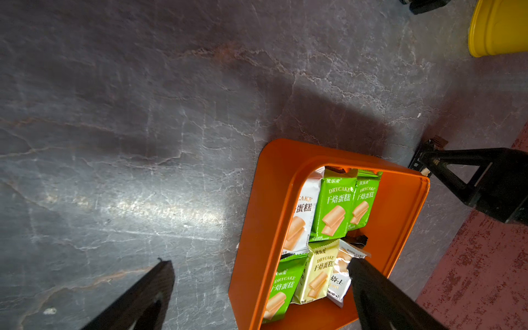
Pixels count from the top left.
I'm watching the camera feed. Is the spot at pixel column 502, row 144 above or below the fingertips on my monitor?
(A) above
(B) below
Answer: A
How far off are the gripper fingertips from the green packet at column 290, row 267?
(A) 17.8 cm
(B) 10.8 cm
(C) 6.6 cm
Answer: B
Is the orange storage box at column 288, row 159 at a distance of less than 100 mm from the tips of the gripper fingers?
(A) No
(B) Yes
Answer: B
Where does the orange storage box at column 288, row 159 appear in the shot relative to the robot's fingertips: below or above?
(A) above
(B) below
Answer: A
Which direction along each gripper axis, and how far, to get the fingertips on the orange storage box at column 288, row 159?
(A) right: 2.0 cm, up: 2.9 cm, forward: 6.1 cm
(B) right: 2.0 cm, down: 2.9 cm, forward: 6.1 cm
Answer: A
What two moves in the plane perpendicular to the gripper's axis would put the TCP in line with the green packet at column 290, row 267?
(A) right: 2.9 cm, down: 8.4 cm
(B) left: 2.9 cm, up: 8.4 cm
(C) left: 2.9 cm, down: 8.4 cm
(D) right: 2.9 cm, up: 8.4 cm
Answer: A
